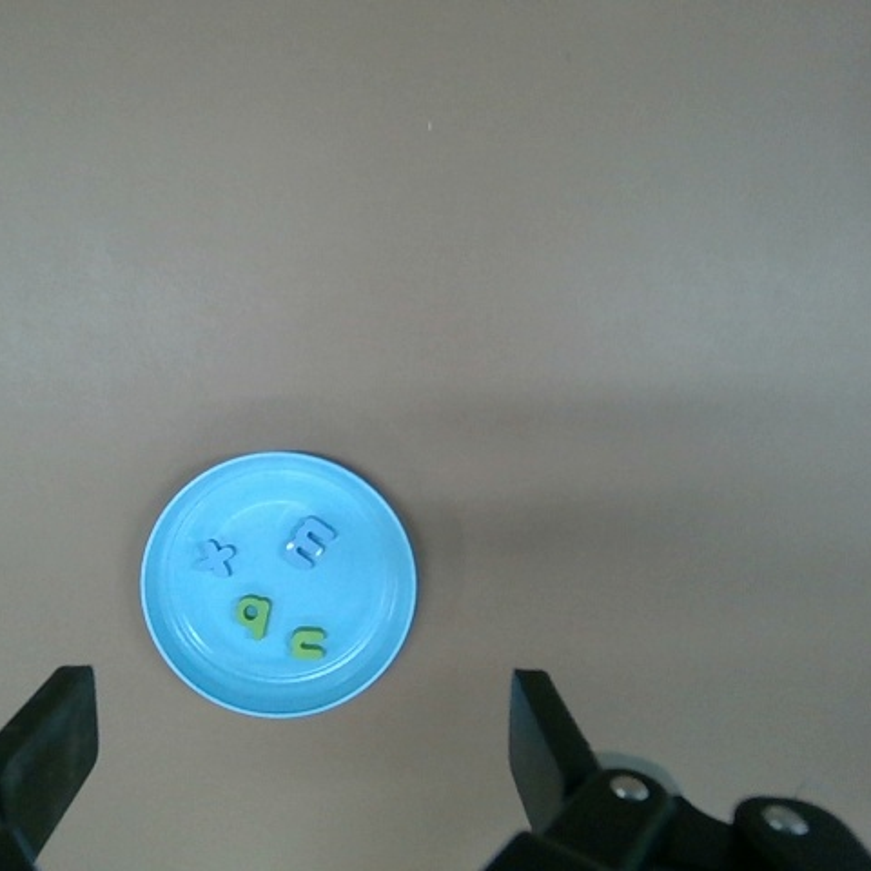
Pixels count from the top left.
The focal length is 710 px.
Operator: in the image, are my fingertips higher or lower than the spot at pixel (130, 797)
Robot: higher
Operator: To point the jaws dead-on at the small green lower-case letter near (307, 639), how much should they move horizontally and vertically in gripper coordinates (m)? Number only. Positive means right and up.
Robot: (-0.020, -0.118)
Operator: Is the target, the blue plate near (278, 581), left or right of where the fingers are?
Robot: left
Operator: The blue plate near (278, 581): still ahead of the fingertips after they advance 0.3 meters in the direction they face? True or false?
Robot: true
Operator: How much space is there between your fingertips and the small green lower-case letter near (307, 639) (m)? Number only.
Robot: 0.379
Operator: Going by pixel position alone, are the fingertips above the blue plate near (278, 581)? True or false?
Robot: false
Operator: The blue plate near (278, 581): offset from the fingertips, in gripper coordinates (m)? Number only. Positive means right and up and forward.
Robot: (-0.042, -0.074, 0.362)
